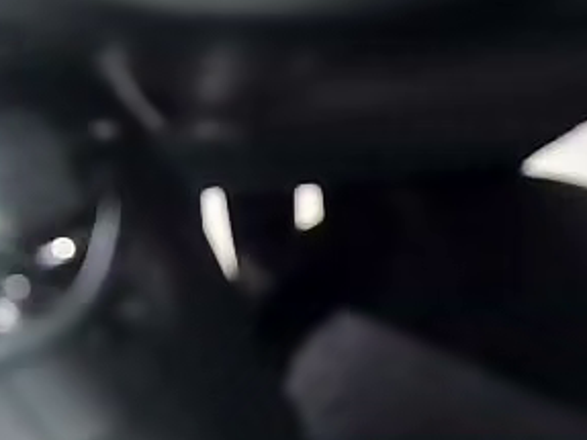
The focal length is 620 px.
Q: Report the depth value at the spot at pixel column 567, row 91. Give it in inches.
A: About 3.1 inches.
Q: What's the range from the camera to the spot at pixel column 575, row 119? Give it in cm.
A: About 8.3 centimetres.
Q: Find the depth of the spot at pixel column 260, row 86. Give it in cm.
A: 7.2 centimetres from the camera.
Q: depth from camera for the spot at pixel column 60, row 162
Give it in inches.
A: Somewhere near 2.6 inches.
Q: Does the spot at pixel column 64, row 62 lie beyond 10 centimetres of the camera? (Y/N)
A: N
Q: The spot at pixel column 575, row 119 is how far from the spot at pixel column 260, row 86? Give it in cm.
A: Around 4.3 centimetres.
